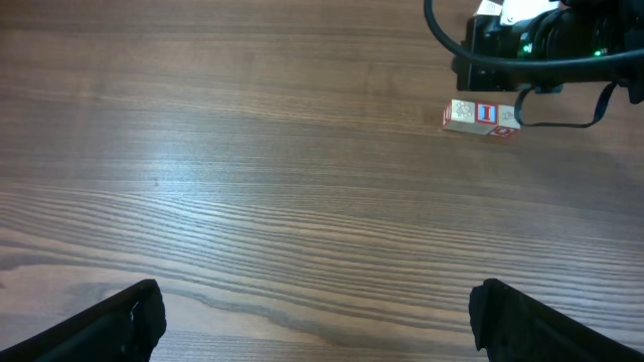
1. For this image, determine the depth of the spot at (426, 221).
16.0 inches
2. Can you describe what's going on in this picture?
A brown wood-grain surface fills most of the view and is largely empty. At the upper right, a black device with small green lights and a cable reaches in above a little red and white blocky object. Two dark gripper fingers poke in at the bottom corners.
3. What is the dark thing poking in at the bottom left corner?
A gripper finger
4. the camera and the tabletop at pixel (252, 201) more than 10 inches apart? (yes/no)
Yes
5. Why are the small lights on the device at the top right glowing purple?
The small lights on that device are green, not purple.
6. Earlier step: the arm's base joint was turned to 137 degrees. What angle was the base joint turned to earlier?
137 degrees
